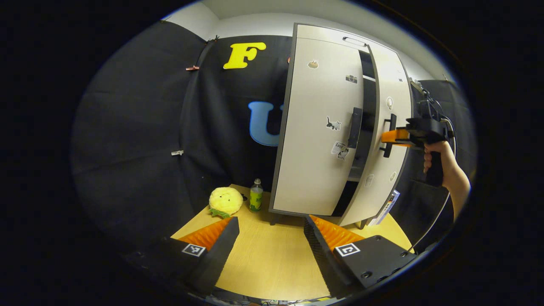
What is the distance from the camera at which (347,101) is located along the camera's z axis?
0.372m

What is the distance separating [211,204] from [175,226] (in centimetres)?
68.0

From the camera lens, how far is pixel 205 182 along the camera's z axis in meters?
0.986

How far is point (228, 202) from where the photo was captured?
1.972 feet

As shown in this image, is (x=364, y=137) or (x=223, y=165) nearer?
(x=364, y=137)

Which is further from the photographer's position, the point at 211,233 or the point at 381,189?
the point at 381,189

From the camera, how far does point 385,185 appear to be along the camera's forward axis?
35.6cm

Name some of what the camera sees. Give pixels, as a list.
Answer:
- table (272, 263)

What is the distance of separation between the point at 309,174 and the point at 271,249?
394mm

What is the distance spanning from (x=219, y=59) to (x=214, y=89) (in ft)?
0.993

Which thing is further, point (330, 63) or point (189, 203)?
point (189, 203)

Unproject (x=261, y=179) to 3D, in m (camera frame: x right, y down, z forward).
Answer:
(-0.070, 0.196, 0.935)

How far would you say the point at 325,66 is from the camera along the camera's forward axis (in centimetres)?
35.2

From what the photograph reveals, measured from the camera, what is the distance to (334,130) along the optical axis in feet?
1.335

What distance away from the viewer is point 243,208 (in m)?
0.697

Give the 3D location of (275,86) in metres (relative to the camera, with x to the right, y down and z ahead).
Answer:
(0.023, -0.499, 0.772)

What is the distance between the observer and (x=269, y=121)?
32.69 inches

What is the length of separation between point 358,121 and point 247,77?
0.766 m
